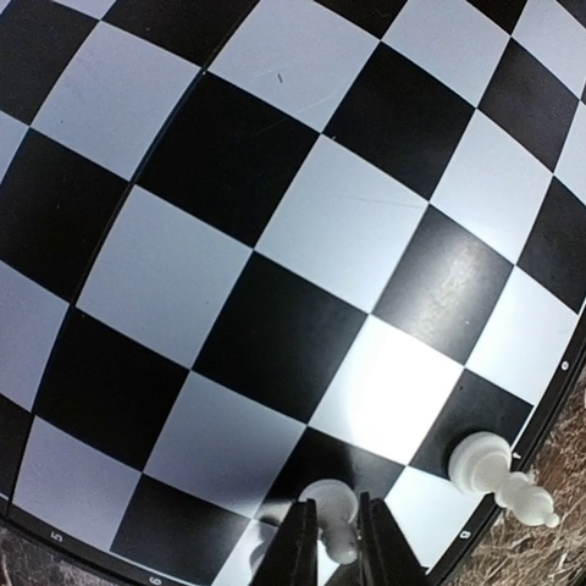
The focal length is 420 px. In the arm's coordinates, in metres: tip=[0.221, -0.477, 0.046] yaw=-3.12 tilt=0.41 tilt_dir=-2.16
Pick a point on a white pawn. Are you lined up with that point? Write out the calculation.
White pawn: pixel (479, 466)
Where the gripper would land: (330, 497)
Error right in the image ≈ 0.039 m
Error up in the image ≈ 0.006 m
Image right, in the arm's axes = (cos(yaw), sin(yaw)) = (cos(-3.12), sin(-3.12)) = (-1.000, -0.022)
Image up, in the arm's axes = (-sin(yaw), cos(yaw)) = (0.022, -1.000)
Move = error right * image right + error up * image up = 0.039 * (-1.000, -0.022) + 0.006 * (0.022, -1.000) = (-0.039, -0.007) m
Target = tip + move = (0.221, -0.477) + (-0.039, -0.007) = (0.182, -0.484) m
Distance to move = sqrt((-0.039)^2 + (-0.007)^2) = 0.040 m
Lined up (within 0.02 m)? 0.040 >= 0.02, so no
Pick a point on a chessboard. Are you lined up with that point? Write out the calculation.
Chessboard: pixel (278, 244)
Where the gripper would land: (330, 497)
Error right in the image ≈ -0.011 m
Error up in the image ≈ 0.065 m
Image right, in the arm's axes = (cos(yaw), sin(yaw)) = (cos(-3.12), sin(-3.12)) = (-1.000, -0.022)
Image up, in the arm's axes = (-sin(yaw), cos(yaw)) = (0.022, -1.000)
Move = error right * image right + error up * image up = -0.011 * (-1.000, -0.022) + 0.065 * (0.022, -1.000) = (0.012, -0.065) m
Target = tip + move = (0.221, -0.477) + (0.012, -0.065) = (0.233, -0.542) m
Distance to move = sqrt(0.012^2 + (-0.065)^2) = 0.066 m
Lined up (within 0.02 m)? 0.066 >= 0.02, so no
